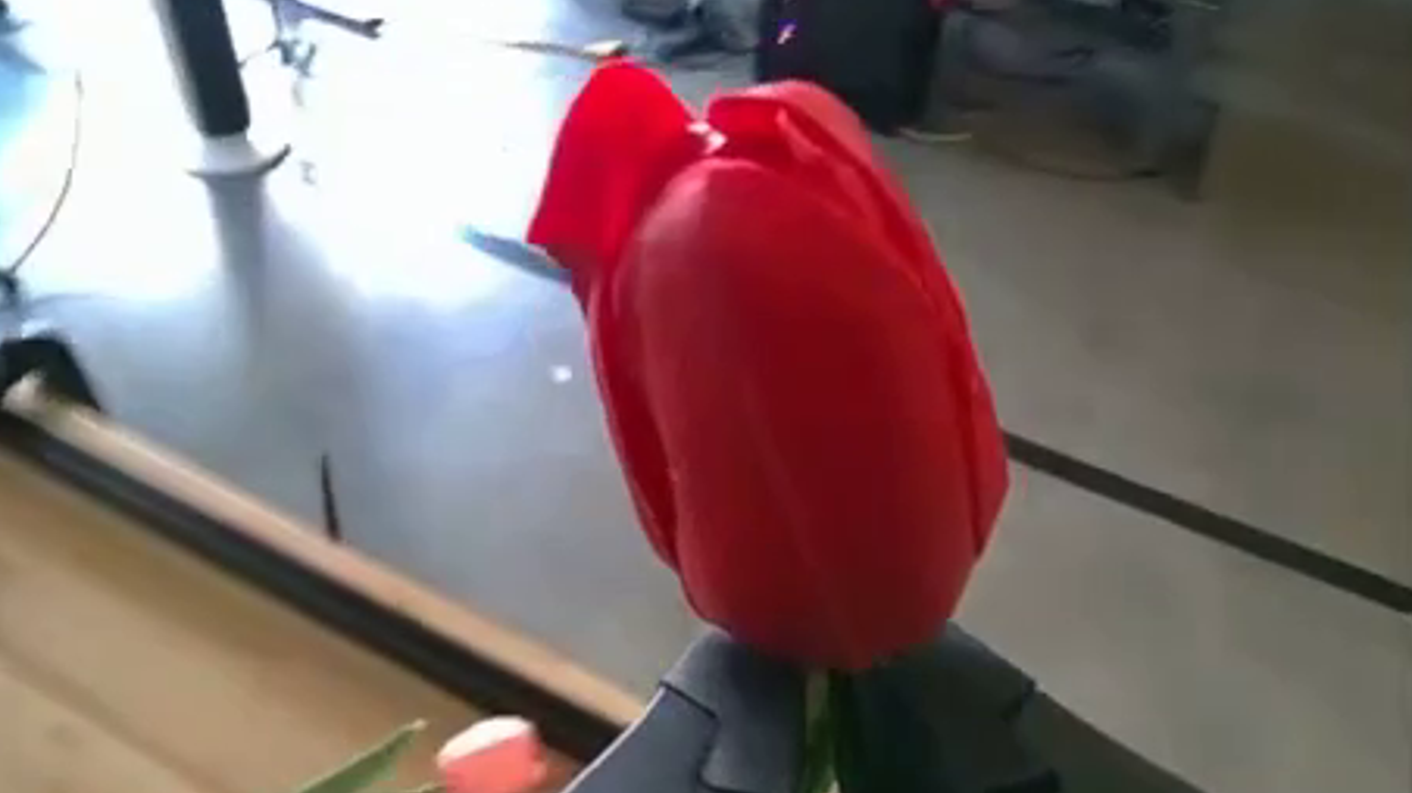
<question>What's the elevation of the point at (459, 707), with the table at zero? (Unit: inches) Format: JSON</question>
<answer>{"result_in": 0.0}</answer>
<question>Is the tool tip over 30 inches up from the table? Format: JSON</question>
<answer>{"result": false}</answer>
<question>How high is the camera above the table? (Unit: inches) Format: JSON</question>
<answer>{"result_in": 18.2}</answer>
